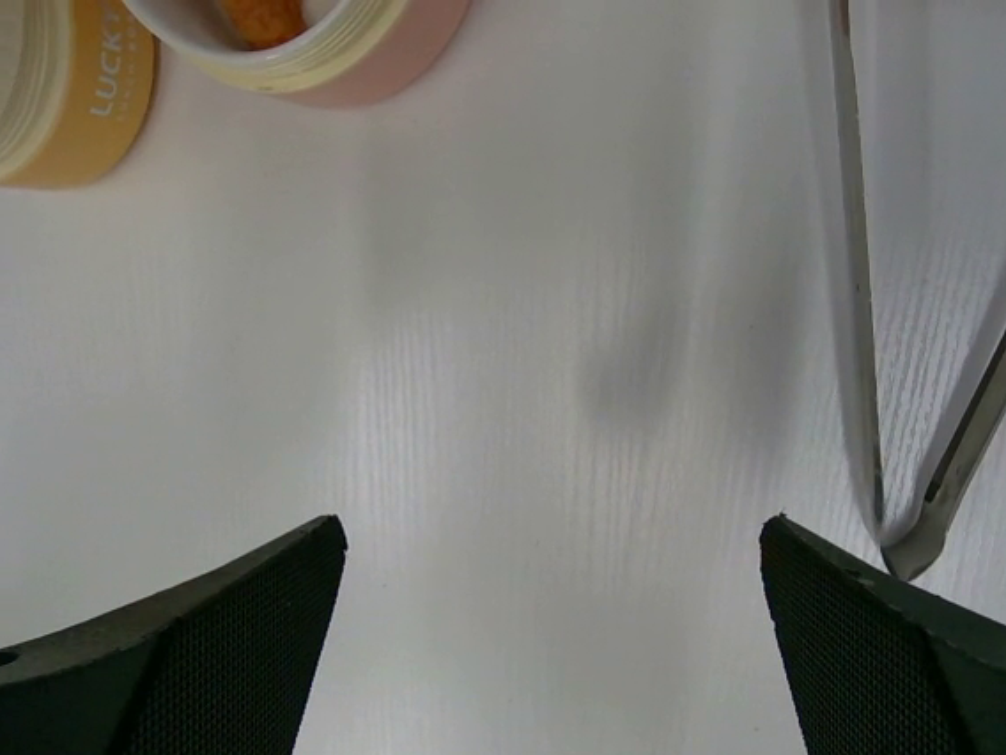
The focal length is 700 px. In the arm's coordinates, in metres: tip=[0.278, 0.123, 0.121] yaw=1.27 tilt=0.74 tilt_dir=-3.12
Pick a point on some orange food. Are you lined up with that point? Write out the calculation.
Orange food: pixel (271, 25)
Where the gripper would land if it went straight down: (633, 435)
Offset right in the picture ≈ -0.115 m
Offset up in the picture ≈ 0.136 m
Picture right, in the arm's axes = (cos(yaw), sin(yaw)) = (cos(1.27), sin(1.27)) = (0.296, 0.955)
Picture up, in the arm's axes = (-sin(yaw), cos(yaw)) = (-0.955, 0.296)
Move = offset right * picture right + offset up * picture up = -0.115 * (0.296, 0.955) + 0.136 * (-0.955, 0.296) = (-0.164, -0.070) m
Goal = tip + move = (0.278, 0.123) + (-0.164, -0.070) = (0.114, 0.053) m
Length of the move = sqrt((-0.164)^2 + (-0.070)^2) = 0.178 m
Lined up (within 0.02 m)? 0.178 >= 0.02, so no
